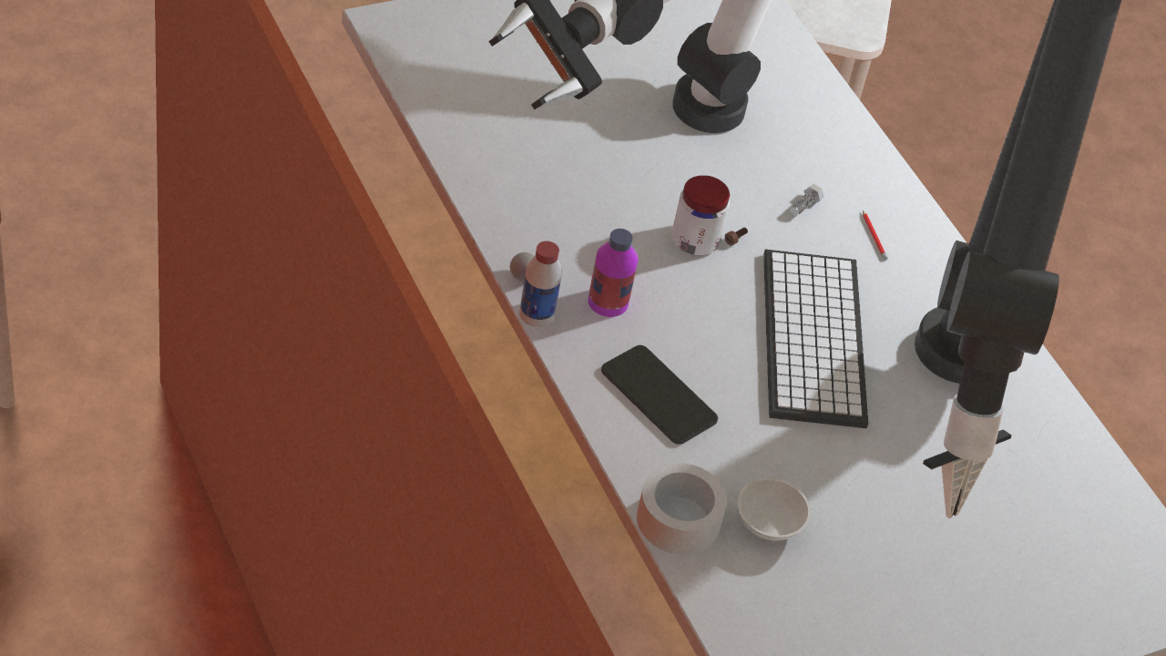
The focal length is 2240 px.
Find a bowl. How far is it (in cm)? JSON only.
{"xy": [773, 508], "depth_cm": 281.8}
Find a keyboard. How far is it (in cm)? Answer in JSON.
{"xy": [814, 339], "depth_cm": 300.8}
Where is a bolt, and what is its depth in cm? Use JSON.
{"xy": [734, 236], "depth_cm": 312.0}
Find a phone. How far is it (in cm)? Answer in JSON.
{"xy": [659, 394], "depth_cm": 291.6}
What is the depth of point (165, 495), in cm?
366.6
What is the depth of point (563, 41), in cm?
293.8
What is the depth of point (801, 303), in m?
3.054
